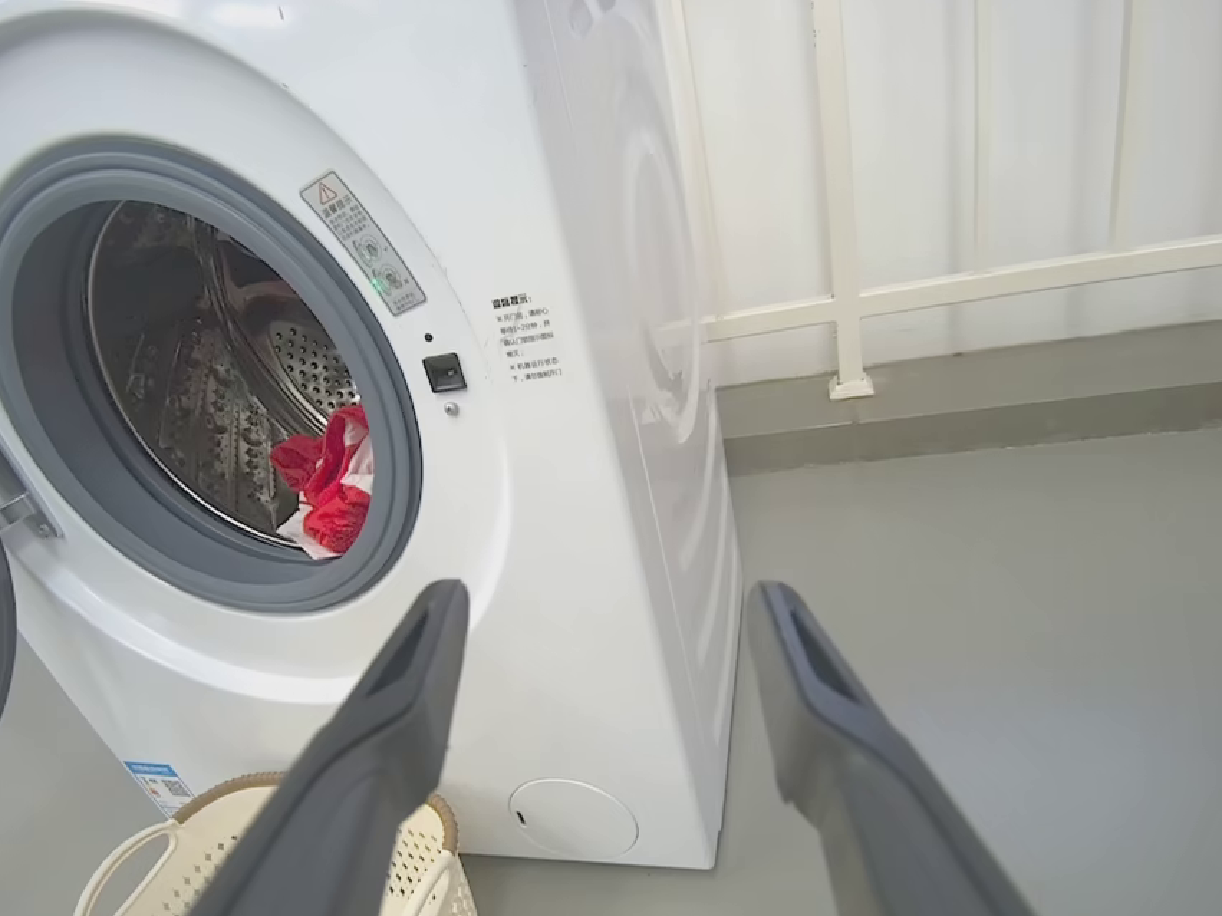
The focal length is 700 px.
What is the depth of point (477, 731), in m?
0.517
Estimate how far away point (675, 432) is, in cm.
53.2
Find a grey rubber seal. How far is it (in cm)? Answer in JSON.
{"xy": [244, 572], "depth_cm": 55.5}
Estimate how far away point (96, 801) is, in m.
0.835
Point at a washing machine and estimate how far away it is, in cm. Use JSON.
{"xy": [224, 299], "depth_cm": 72.2}
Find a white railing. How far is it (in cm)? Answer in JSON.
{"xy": [1169, 260], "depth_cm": 97.4}
